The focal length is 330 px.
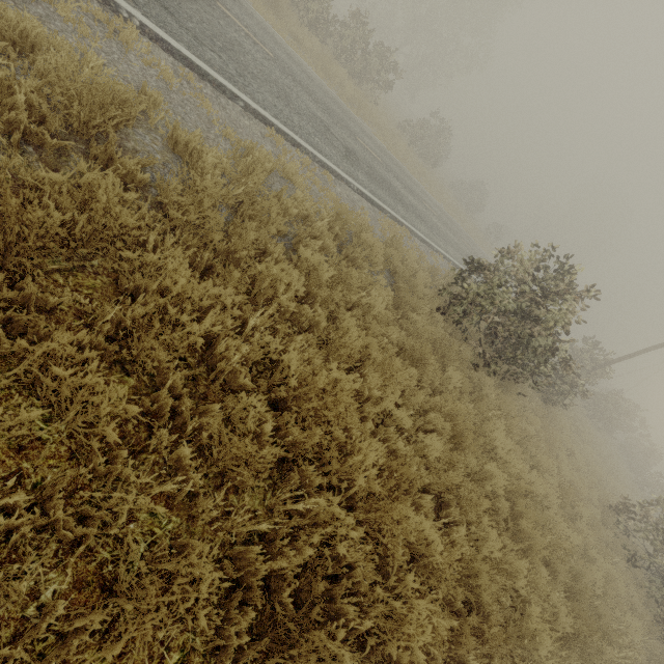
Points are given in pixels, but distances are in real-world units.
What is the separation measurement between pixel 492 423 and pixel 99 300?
23.9 ft

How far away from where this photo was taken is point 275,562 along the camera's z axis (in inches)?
107

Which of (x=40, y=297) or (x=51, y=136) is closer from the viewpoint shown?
(x=40, y=297)

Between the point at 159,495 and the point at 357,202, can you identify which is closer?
the point at 159,495

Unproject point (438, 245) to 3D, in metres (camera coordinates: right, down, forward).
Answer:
(4.68, -3.81, 14.62)

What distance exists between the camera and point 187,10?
21.3 ft

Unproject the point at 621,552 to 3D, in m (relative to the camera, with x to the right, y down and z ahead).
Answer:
(9.03, 6.87, 10.34)

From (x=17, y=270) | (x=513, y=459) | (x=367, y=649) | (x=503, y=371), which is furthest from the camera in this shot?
(x=503, y=371)

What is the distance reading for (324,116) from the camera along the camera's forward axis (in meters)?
10.4

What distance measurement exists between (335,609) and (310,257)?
398 centimetres

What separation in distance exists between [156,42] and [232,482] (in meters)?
6.77

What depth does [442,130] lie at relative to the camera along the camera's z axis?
90.7ft

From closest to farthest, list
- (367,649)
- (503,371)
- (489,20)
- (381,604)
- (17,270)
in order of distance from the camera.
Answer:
(17,270) < (367,649) < (381,604) < (503,371) < (489,20)

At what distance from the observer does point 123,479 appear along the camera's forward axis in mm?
2404

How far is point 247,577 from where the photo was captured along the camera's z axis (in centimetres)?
258

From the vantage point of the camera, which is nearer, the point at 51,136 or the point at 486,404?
the point at 51,136

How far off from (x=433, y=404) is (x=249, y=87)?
7.55m

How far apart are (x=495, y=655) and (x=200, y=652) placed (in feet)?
11.2

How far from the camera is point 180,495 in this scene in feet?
8.34

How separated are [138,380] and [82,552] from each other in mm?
1227

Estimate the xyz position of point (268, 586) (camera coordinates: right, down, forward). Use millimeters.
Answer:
(-532, 2125, 2770)

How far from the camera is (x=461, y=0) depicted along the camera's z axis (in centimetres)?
3397

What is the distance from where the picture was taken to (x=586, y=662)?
5.46m
